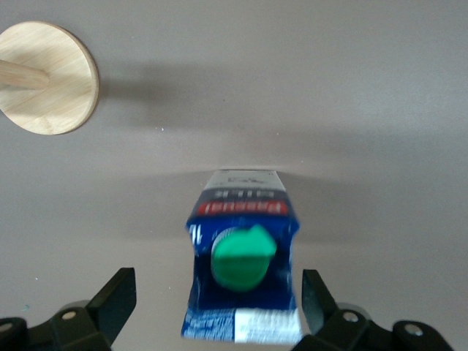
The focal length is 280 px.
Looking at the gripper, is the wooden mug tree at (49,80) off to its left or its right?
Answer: I'm going with left.
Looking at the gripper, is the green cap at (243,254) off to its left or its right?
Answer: I'm going with right.
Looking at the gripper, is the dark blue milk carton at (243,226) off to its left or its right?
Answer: I'm going with right.
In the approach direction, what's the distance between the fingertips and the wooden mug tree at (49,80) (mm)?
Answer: 171 mm ahead.
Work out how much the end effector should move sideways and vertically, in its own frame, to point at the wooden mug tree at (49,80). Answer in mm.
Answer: You'd move 203 mm left and 160 mm up.
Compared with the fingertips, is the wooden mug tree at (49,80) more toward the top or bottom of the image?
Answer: The wooden mug tree at (49,80) is nearer the top of the image than the fingertips.
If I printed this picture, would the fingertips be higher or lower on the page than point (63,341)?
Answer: In the picture, the fingertips appear higher than point (63,341).
